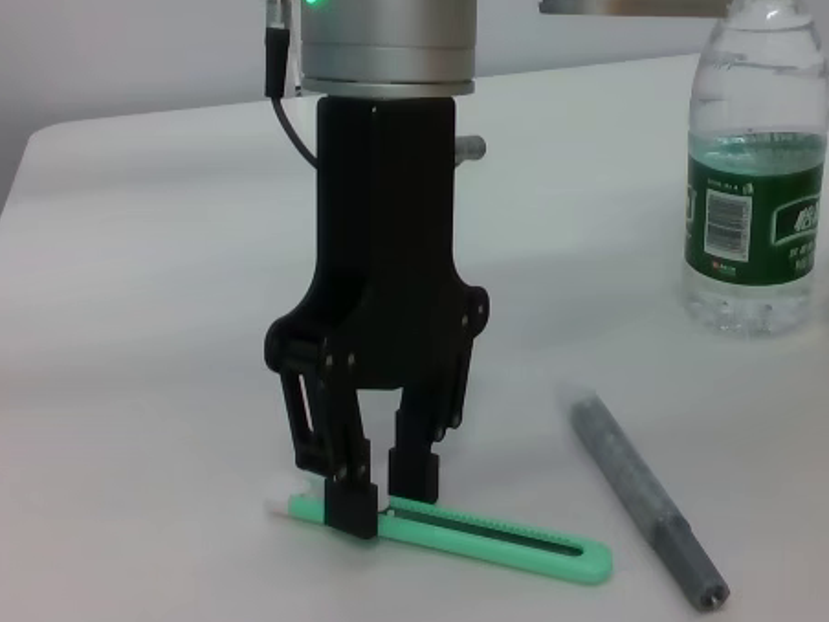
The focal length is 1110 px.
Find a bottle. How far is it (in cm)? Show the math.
Pixel: (758, 145)
Endpoints: (688, 127), (827, 131)
Size in the image = sqrt((827 - 688)^2 + (131 - 127)^2) = 139 px
Physical size ≈ 6.0 cm
Depth = focal length * physical size / size in the image = 1110 * 6.0 / 139 = 47.9 cm
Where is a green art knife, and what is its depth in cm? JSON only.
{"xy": [475, 534], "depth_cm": 38.8}
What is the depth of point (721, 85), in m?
0.484
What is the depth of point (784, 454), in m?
0.437
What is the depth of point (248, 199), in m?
0.690
